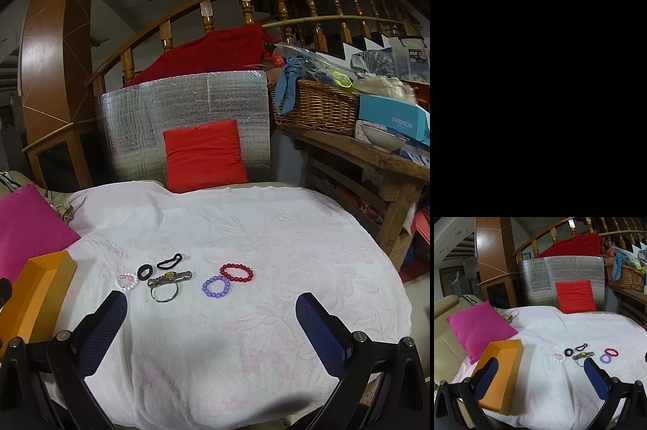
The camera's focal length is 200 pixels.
how far the watch at (170, 276) from the point at (146, 178)
Reply in plain English.

That's roughly 93.4cm.

how far the point at (321, 99) from the point at (153, 121)
Reply in plain English.

That's roughly 87.4cm.

how far the point at (343, 270) from the point at (365, 213)
Reply in plain English.

That's roughly 56.8cm.

